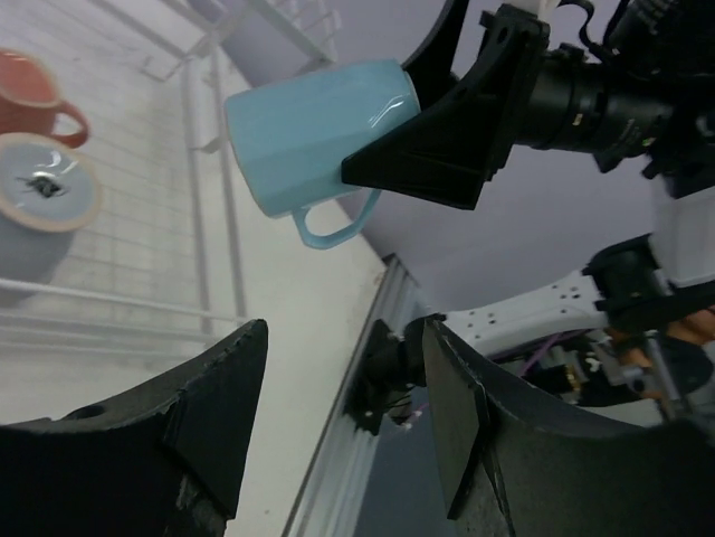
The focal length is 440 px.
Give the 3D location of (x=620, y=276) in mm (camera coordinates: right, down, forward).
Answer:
(295, 6, 497)

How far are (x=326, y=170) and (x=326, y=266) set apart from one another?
18.12 inches

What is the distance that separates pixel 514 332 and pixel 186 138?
1.624 feet

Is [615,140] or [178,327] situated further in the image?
[178,327]

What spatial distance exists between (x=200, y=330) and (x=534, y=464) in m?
0.462

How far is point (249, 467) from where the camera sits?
455mm

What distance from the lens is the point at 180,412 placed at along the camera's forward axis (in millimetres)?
74

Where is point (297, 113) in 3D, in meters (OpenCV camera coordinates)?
(-0.038, -0.090, 0.248)

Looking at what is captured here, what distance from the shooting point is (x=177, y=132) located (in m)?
0.562

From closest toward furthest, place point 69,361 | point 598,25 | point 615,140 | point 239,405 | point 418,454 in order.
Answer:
point 239,405, point 615,140, point 69,361, point 598,25, point 418,454

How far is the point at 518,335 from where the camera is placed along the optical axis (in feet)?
1.797

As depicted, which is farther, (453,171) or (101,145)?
(101,145)

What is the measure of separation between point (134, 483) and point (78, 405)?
36.2 cm

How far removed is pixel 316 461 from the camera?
52.7 centimetres

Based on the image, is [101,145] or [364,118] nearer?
[364,118]

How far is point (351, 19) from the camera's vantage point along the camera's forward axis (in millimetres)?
701

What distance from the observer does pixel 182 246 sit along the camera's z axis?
49.9cm

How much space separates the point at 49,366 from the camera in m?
0.347

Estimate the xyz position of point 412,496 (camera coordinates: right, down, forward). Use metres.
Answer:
(0.073, 0.336, 0.650)

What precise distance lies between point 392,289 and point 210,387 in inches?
30.44

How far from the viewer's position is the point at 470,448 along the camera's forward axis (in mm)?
84

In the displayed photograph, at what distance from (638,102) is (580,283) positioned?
302 millimetres

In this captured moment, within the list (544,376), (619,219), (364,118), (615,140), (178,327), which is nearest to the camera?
(364,118)
